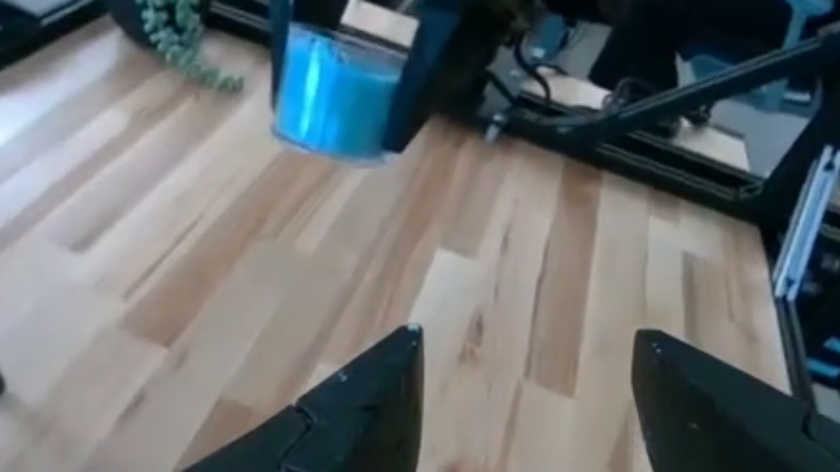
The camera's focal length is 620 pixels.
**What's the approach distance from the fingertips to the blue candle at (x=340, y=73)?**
14.4 centimeters

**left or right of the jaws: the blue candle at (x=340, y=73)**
left

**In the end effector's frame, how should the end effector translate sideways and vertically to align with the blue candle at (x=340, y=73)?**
left by 6.0 centimeters, up by 4.1 centimeters

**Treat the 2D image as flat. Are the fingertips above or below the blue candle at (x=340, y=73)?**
below

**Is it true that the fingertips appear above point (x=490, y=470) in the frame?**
yes

